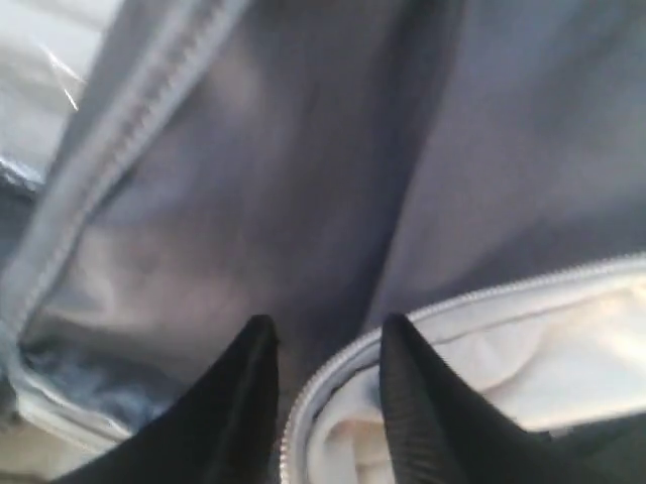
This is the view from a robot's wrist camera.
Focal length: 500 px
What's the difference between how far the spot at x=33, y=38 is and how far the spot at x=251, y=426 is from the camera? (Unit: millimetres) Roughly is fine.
71

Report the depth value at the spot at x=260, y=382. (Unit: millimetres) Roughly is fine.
93

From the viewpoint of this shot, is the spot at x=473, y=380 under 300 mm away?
yes

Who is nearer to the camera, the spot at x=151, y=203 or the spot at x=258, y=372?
spot at x=258, y=372

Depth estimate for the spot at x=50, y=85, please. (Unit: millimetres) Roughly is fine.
159

